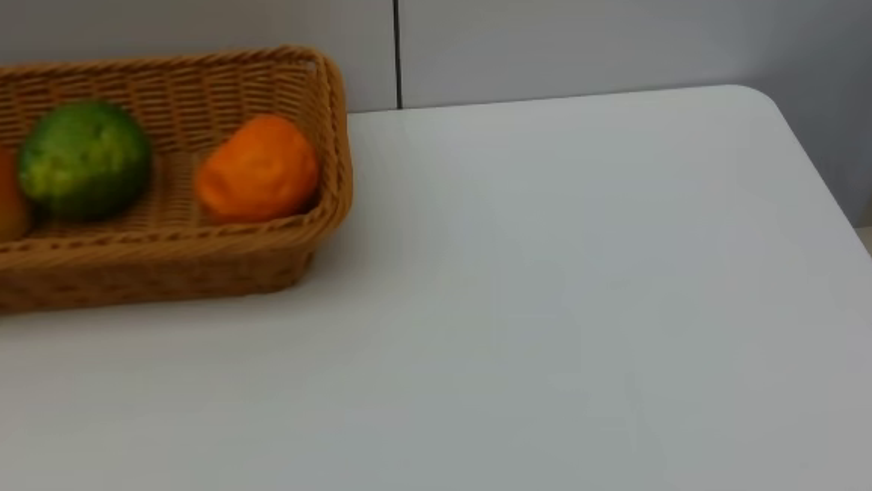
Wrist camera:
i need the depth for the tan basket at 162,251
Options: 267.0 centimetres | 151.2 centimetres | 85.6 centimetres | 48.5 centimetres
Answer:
48.5 centimetres
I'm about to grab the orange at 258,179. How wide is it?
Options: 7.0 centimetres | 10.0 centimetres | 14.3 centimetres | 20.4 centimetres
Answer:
7.0 centimetres
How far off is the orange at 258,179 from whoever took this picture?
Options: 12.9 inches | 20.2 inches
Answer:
20.2 inches
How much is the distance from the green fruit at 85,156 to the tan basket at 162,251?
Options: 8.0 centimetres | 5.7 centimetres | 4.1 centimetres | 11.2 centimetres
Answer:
11.2 centimetres
